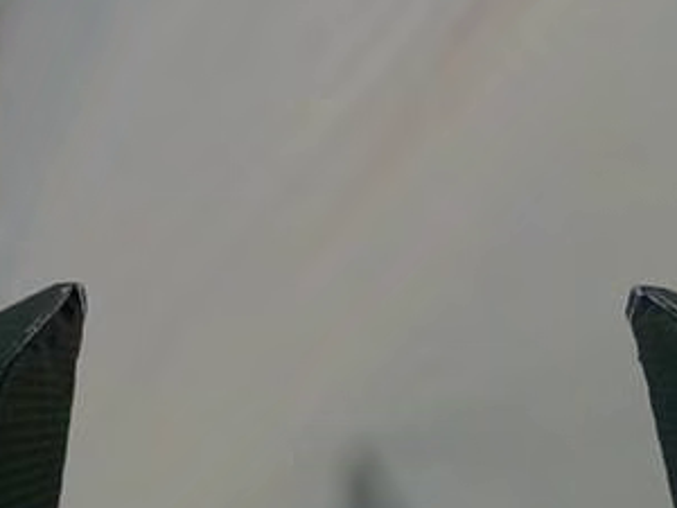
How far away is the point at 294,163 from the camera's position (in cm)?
26.8

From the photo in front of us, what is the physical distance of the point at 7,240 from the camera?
45.8 centimetres

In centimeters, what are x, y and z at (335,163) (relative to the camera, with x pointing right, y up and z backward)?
(-0.1, 2.5, -25.3)

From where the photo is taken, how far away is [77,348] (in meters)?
0.107

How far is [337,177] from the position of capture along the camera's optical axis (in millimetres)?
250

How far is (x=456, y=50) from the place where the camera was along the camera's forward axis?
238 millimetres

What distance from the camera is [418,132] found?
235 mm

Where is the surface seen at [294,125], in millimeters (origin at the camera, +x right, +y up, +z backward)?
(-13, 39, -278)

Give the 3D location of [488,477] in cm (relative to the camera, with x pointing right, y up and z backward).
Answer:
(2.7, -4.1, -17.3)

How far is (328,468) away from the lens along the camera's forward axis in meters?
0.200

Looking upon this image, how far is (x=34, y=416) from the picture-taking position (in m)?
0.089

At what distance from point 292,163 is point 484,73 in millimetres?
67

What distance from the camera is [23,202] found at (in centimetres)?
46.9
